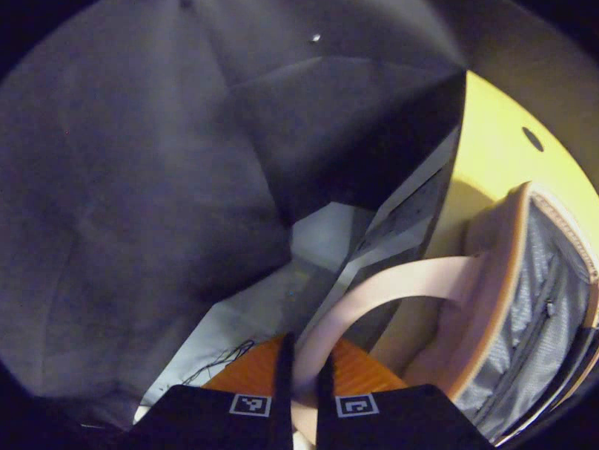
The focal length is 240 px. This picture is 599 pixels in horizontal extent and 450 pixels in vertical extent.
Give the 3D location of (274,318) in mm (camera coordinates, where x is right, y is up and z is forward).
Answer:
(-89, -372, 775)

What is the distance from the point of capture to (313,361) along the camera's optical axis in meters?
0.099

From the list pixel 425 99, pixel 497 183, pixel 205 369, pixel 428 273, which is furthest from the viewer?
pixel 205 369

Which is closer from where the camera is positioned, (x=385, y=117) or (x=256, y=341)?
(x=385, y=117)

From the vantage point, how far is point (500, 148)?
20.5 cm

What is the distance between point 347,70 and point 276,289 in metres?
0.764

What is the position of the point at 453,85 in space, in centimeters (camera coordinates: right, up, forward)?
(31.3, 33.0, 32.9)

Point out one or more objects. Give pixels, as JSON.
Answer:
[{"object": "pink handle", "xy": [381, 287]}]

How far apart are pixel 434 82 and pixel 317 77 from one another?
9.63 inches

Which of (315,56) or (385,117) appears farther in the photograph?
(385,117)

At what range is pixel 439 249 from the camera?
15.9 cm

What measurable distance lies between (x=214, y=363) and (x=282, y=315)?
321mm

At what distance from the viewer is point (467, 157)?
0.191 m

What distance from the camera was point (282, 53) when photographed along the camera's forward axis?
256 mm

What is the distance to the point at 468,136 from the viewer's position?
0.203 metres

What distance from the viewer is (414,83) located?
1.145 ft

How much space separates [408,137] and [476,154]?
34.3 centimetres

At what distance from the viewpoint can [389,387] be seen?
0.071 metres
